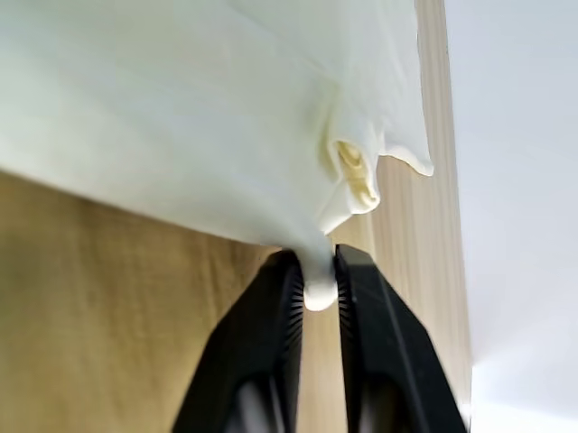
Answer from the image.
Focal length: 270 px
- I want to know how far point (84, 68) is from the camera.
- I'd say 3.0 inches.
- Let me know the depth of point (74, 71).
- Its depth is about 3.0 inches.
- What's the distance to point (206, 168) from the camera position?
- Point (206, 168) sits about 3.8 inches away.
- Would you say point (313, 51) or point (60, 347) is farther from the camera?
- Point (313, 51), it's more distant.
- What's the z-distance of point (326, 85) from the camera?
- It's about 5.8 inches away.
